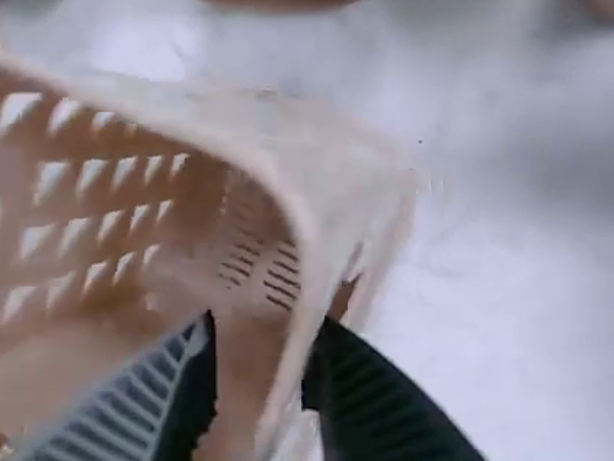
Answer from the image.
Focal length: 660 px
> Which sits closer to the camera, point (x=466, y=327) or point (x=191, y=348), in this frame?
point (x=191, y=348)
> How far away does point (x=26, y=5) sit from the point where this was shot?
27.9 cm
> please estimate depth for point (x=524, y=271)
27.1 cm
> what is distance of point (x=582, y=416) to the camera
27.5 cm
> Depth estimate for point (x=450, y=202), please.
27.1 cm
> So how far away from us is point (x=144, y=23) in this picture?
27.4 cm
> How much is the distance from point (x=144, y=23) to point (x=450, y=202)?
14.8 cm
